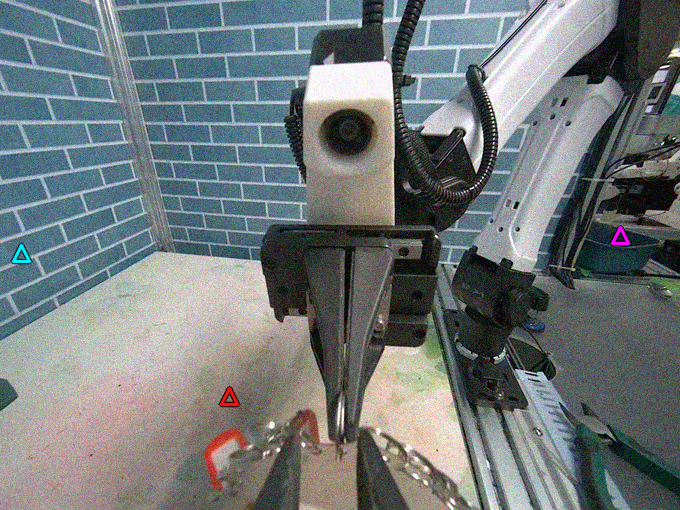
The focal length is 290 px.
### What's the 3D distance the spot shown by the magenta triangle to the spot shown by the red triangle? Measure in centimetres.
96.1

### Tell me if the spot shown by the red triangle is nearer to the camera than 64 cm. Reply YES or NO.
YES

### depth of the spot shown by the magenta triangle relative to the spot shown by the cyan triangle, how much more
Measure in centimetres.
27.8

